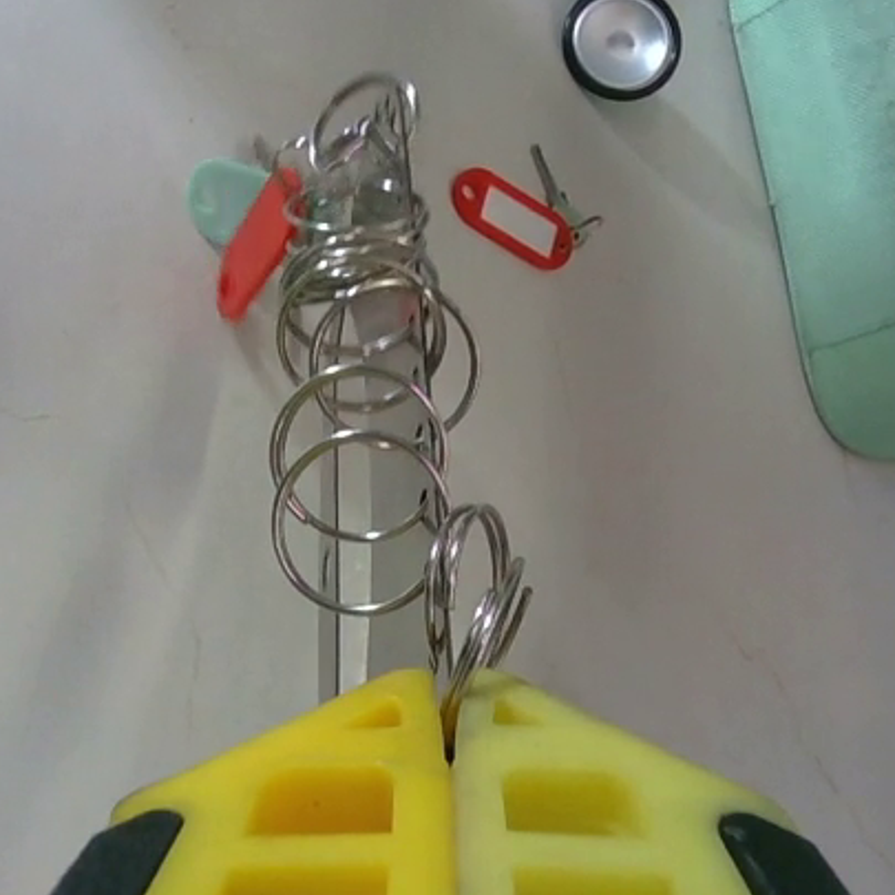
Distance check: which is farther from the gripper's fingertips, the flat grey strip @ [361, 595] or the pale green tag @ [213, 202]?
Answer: the pale green tag
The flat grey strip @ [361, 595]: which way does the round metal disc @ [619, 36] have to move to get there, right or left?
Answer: left
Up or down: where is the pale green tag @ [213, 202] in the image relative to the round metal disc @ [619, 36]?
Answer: down
